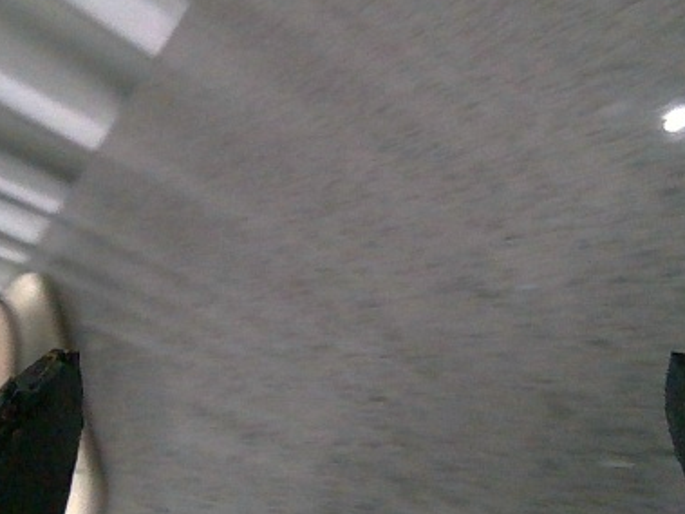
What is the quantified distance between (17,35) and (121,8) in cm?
8.3

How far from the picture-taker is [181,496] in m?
0.322

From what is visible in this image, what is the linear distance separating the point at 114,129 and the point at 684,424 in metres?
0.545

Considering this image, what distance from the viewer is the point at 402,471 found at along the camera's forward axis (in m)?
0.247

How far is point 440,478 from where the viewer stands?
0.774 feet

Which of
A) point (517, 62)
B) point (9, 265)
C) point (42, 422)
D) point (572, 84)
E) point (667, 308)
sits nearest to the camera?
point (42, 422)

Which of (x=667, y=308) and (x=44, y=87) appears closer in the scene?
(x=667, y=308)

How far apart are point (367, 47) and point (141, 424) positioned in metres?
0.224

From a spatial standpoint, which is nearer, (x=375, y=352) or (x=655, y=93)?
(x=655, y=93)

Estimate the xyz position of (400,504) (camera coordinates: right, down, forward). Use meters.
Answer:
(0.019, 0.081, 0.243)

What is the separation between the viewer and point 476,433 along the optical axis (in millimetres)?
233

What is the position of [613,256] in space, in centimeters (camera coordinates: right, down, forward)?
(8.2, -0.1, 22.4)

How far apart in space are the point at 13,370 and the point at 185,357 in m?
0.126

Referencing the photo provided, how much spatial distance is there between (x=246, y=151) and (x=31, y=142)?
24.5 centimetres

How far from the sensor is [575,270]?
23.1 centimetres

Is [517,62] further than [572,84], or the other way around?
[517,62]

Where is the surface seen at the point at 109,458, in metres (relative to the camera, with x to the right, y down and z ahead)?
(-0.122, 0.105, 0.376)

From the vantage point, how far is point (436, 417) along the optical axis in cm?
24.6

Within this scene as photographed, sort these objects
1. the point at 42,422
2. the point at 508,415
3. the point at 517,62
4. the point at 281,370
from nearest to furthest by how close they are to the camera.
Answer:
the point at 42,422 → the point at 508,415 → the point at 517,62 → the point at 281,370

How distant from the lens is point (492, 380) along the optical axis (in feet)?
0.776

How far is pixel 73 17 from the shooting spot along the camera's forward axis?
0.544 metres

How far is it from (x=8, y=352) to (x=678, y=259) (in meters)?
0.369

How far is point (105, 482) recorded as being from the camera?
367 millimetres
